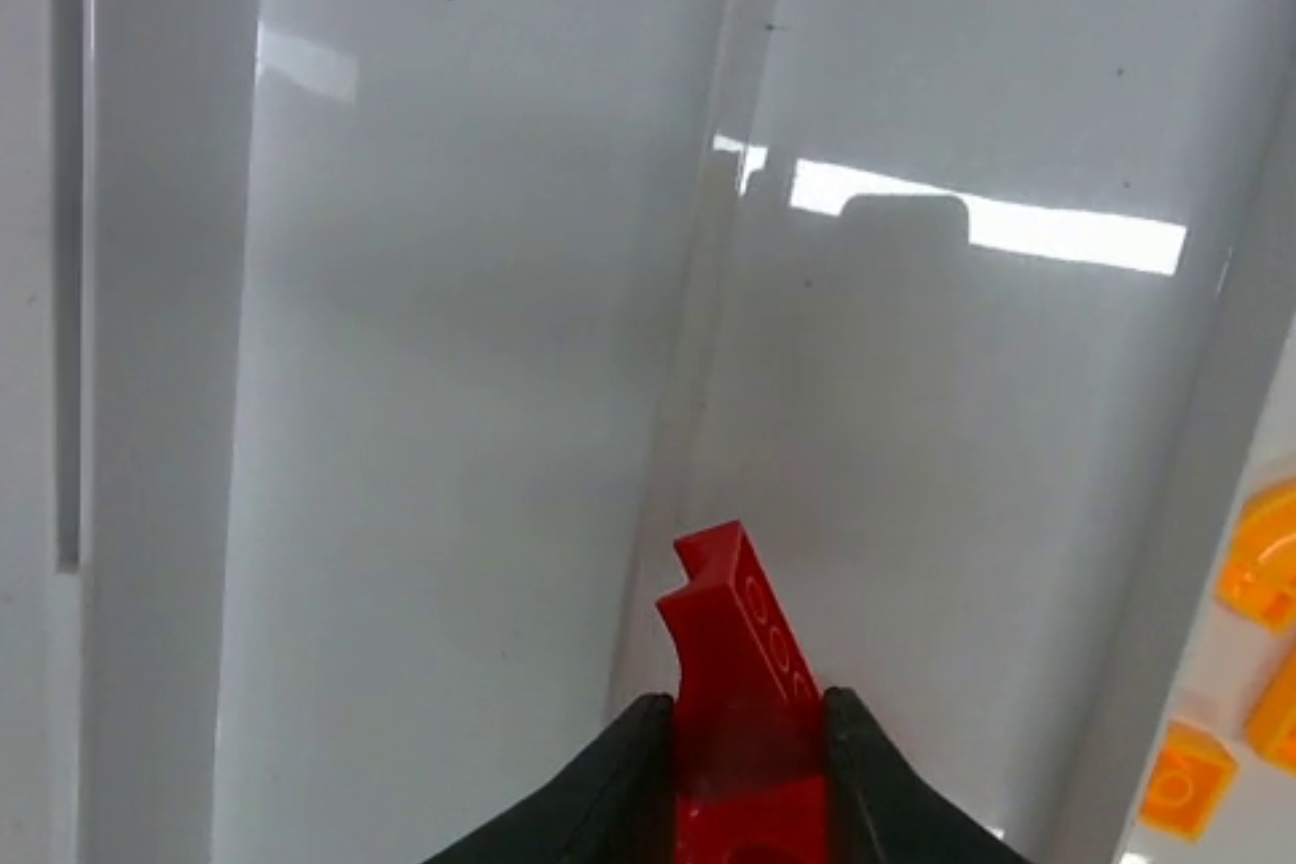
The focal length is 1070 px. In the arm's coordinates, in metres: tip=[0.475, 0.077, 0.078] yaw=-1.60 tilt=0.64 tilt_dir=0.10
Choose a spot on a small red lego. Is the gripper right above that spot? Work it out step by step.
Small red lego: pixel (747, 709)
Where the gripper would land: (749, 713)
Offset right in the image ~ 0.000 m
Offset up in the image ~ 0.002 m
Image right, in the arm's axes = (cos(yaw), sin(yaw)) = (cos(-1.60), sin(-1.60)) = (-0.029, -1.000)
Image up, in the arm's axes = (-sin(yaw), cos(yaw)) = (1.000, -0.029)
Move = offset right * image right + offset up * image up = 0.000 * (-0.029, -1.000) + 0.002 * (1.000, -0.029) = (0.002, 0.000) m
New position = tip + move = (0.475, 0.077) + (0.002, 0.000) = (0.477, 0.077) m
Length of the move = sqrt(0.002**2 + 0.000**2) = 0.002 m
Lined up (within 0.02 m)? 0.002 < 0.02, so yes
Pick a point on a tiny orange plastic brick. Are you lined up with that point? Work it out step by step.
Tiny orange plastic brick: pixel (1195, 768)
Where the gripper would land: (749, 713)
Offset right in the image ~ 0.072 m
Offset up in the image ~ -0.021 m
Image right, in the arm's axes = (cos(yaw), sin(yaw)) = (cos(-1.60), sin(-1.60)) = (-0.029, -1.000)
Image up, in the arm's axes = (-sin(yaw), cos(yaw)) = (1.000, -0.029)
Move = offset right * image right + offset up * image up = 0.072 * (-0.029, -1.000) + (-0.021) * (1.000, -0.029) = (-0.023, -0.071) m
New position = tip + move = (0.475, 0.077) + (-0.023, -0.071) = (0.452, 0.006) m
Length of the move = sqrt((-0.023)**2 + (-0.071)**2) = 0.075 m
Lined up (within 0.02 m)? 0.075 >= 0.02, so no
